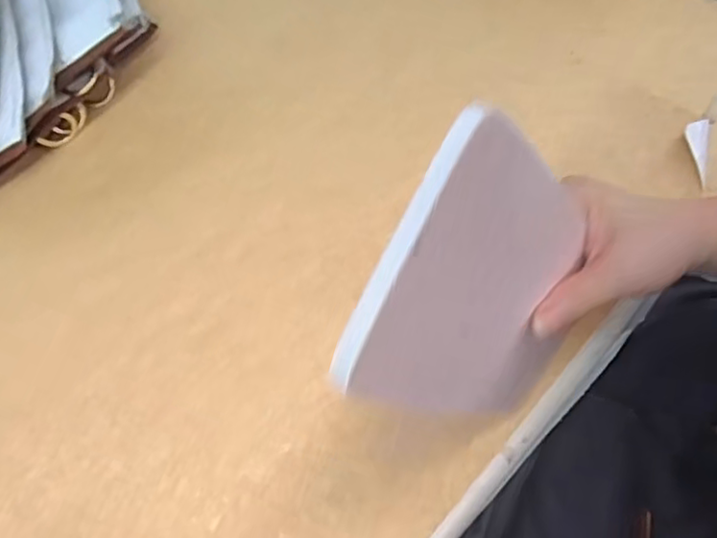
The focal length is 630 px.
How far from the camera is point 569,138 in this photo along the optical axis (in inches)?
16.57

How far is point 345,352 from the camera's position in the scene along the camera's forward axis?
0.225 m

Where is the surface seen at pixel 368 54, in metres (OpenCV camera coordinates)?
(0.008, -0.164, 0.475)

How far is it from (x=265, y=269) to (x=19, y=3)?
261 millimetres

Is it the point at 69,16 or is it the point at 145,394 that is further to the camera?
the point at 69,16

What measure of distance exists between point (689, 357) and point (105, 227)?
416 mm

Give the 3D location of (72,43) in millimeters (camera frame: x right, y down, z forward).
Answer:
(-199, -158, 445)

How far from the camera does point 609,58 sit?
0.440 meters

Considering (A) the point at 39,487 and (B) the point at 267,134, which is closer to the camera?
(A) the point at 39,487

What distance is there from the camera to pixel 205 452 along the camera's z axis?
379 mm

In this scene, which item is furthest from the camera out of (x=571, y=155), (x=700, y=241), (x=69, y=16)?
(x=69, y=16)

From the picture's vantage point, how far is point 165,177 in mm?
458

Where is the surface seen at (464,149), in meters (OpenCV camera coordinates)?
(0.036, -0.040, 0.209)

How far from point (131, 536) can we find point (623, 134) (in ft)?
1.275

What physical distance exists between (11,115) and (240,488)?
291 mm

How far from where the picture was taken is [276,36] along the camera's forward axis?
19.31 inches

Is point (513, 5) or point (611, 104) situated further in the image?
point (513, 5)

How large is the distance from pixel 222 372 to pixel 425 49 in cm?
27.6

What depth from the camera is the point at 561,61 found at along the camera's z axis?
0.449 metres

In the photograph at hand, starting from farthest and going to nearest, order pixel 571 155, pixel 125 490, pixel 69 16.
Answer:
pixel 69 16 > pixel 571 155 > pixel 125 490

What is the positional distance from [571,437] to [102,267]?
1.124 feet

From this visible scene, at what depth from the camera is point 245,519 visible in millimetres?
362

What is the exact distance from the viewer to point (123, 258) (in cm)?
43.1
